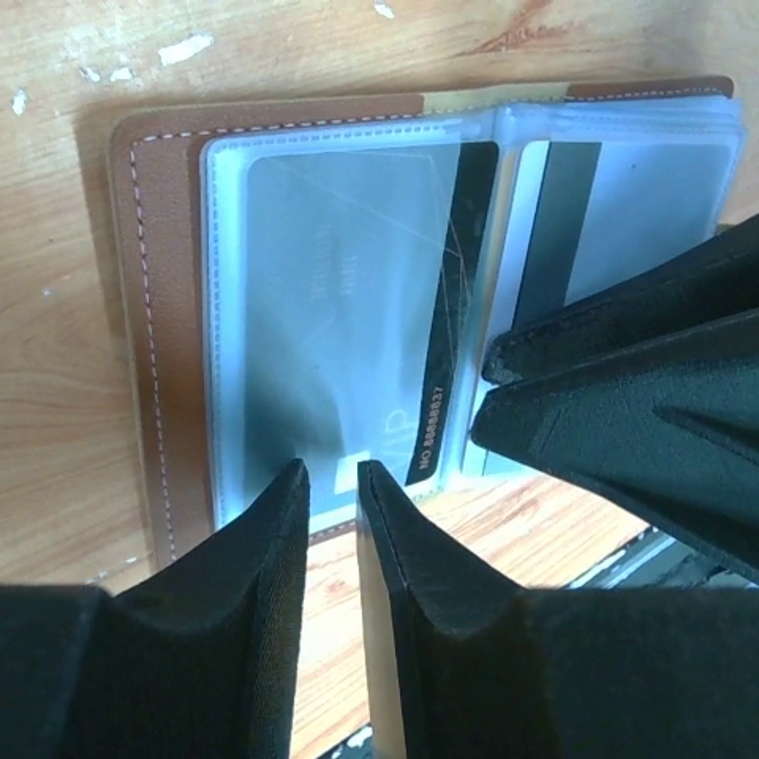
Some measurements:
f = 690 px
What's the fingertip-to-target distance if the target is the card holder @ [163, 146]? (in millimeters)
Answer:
Around 75 millimeters to the card holder @ [163, 146].
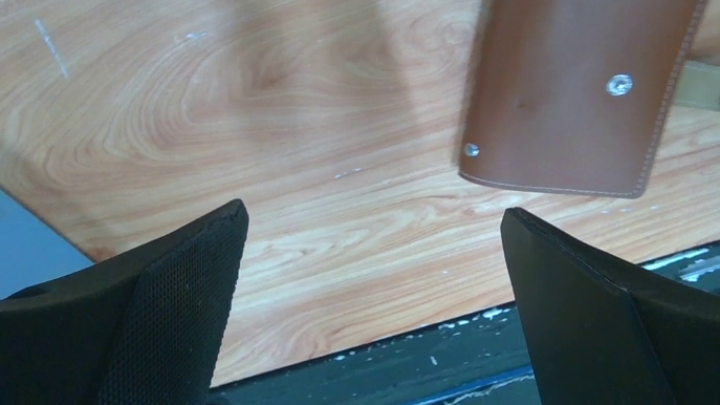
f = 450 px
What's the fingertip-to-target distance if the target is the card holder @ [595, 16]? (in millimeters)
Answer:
Around 111 millimeters to the card holder @ [595, 16].
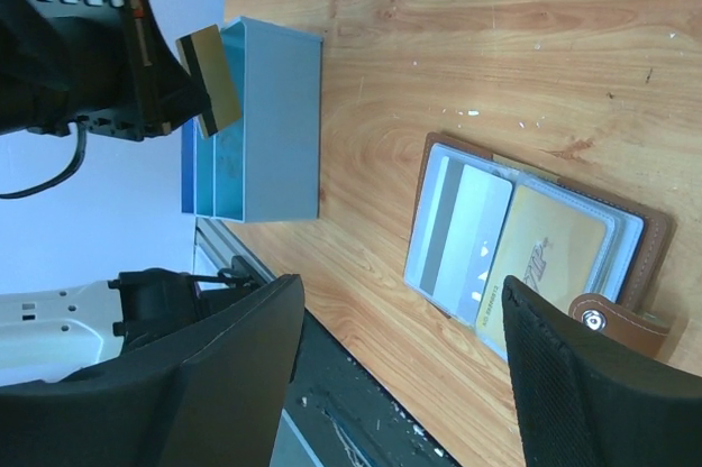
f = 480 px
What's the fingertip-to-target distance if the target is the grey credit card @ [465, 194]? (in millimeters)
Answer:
Around 135 millimeters to the grey credit card @ [465, 194].
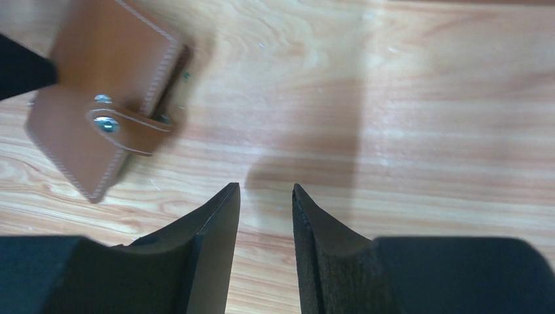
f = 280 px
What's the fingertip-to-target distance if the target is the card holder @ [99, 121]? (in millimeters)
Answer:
Around 86 millimeters to the card holder @ [99, 121].
